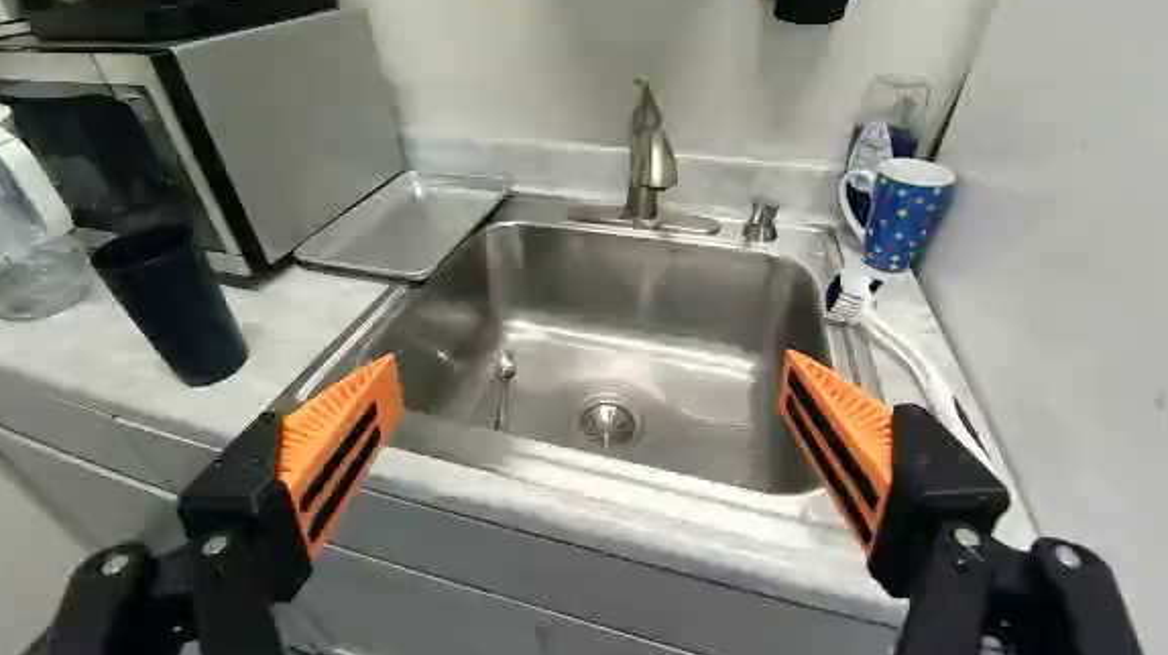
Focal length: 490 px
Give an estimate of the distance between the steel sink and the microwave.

about 604 millimeters

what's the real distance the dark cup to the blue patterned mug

about 842 millimeters

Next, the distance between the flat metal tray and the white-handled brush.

about 729 millimeters

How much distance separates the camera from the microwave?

about 659 millimeters

